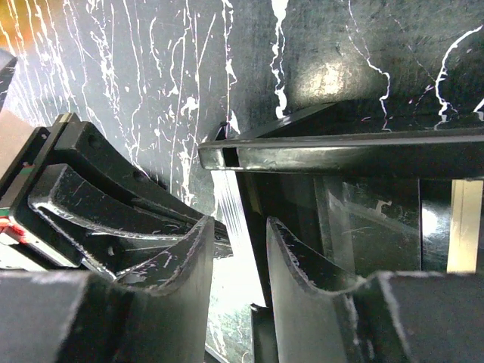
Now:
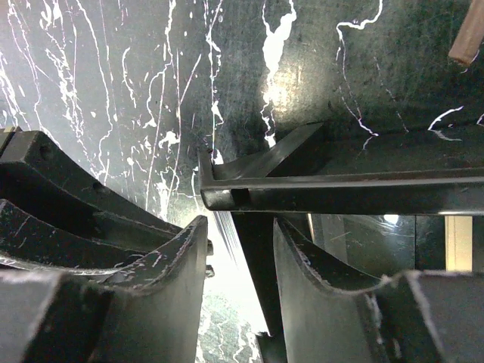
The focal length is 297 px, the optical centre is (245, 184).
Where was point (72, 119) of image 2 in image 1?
[110, 96]
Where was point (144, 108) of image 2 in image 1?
[168, 76]
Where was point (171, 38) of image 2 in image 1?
[189, 2]
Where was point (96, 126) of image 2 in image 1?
[129, 101]
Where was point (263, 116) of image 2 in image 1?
[273, 69]
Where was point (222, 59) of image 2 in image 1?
[234, 15]
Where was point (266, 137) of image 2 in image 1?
[276, 91]
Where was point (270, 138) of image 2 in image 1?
[280, 92]
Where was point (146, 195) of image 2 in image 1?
[170, 166]
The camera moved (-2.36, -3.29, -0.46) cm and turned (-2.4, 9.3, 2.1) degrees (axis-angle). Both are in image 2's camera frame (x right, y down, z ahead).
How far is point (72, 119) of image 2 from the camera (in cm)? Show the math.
Match in image 1: (110, 96)
Lens distortion: small
With the camera's turn undone = (110, 96) rotated by (2.4, -9.3, -2.1) degrees = (40, 80)
Shift in y = 80 - 119 = -39 px
Pixels from centre = 80 - 184 = -104 px
Depth = (focal length * move down - pixels from centre * move ahead) / shift = (297 * (-3.29) - (-104) * (-0.46)) / (-39) = (-977.13 - 47.84) / (-39) = -1024.97 / (-39) = 26.3 cm
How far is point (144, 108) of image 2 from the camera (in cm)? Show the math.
Match in image 1: (168, 76)
Lens distortion: small
With the camera's turn undone = (168, 76) rotated by (2.4, -9.3, -2.1) degrees = (107, 59)
Shift in y = 59 - 108 = -49 px
Pixels from centre = 59 - 184 = -125 px
Depth = (focal length * move down - pixels from centre * move ahead) / shift = (297 * (-3.29) - (-125) * (-0.46)) / (-49) = (-977.13 - 57.5) / (-49) = -1034.63 / (-49) = 21.1 cm
